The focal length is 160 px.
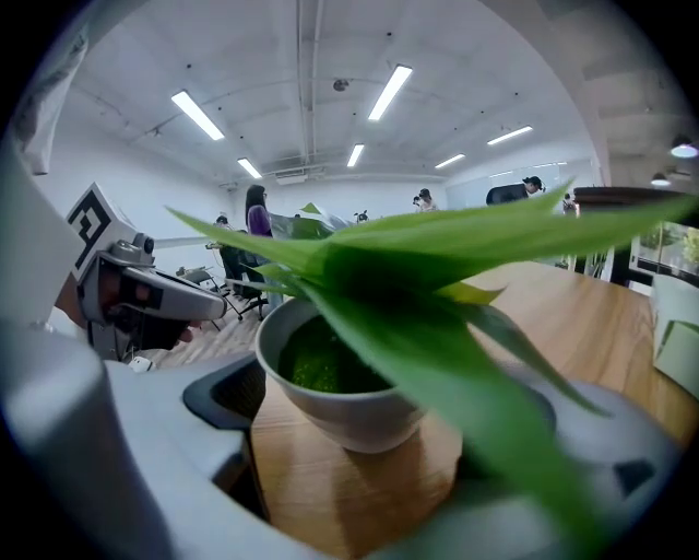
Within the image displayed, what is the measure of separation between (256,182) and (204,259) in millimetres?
2976

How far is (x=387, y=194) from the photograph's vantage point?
17.523 feet

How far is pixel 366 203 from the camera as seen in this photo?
5292 mm

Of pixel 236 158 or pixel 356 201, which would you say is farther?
pixel 356 201

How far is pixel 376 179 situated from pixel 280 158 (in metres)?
3.13

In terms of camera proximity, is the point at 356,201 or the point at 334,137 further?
the point at 356,201

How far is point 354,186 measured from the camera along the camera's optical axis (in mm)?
5077

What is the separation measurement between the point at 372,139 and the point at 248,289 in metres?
4.99

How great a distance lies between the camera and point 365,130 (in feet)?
11.44

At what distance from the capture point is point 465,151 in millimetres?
4064

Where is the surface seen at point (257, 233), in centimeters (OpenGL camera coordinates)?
(-100.3, 43.5, -148.8)

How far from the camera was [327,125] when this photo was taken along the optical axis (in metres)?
3.02

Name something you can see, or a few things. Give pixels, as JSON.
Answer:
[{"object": "white pot", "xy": [344, 406]}]

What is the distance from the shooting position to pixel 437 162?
5.03 metres

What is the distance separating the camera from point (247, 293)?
1.85 meters

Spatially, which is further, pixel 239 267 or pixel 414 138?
pixel 414 138

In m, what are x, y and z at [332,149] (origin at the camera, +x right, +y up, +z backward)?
(-0.715, 3.812, -4.185)

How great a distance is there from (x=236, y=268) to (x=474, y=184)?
6.54 metres
